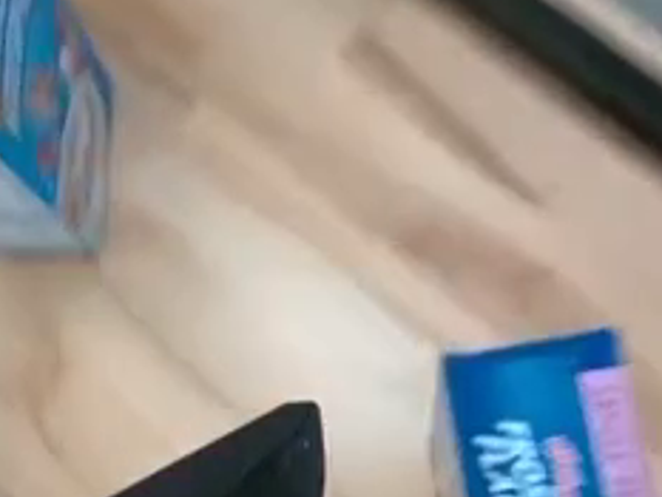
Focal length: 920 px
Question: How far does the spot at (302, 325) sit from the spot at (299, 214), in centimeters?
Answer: 4.3

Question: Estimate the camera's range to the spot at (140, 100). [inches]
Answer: 15.0

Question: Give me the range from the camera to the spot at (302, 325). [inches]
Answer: 13.5

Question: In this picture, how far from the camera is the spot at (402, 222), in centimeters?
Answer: 35.5

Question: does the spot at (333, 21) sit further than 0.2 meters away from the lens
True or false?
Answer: True.

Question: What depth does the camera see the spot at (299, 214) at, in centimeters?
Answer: 35.9

